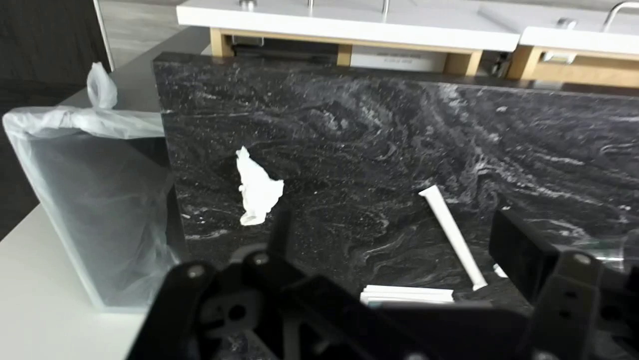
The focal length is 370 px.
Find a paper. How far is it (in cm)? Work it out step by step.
Pixel: (260, 189)
Endpoints: (239, 186), (283, 183)
Apparent size = √((283 − 239)² + (186 − 183)²) = 44 px
True size ≈ 6.0 cm
Distance = focal length × true size / apparent size = 370 × 6.0 / 44 = 50.5 cm
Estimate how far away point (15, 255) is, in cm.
94.2
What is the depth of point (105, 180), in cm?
70.9
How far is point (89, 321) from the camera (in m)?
0.823
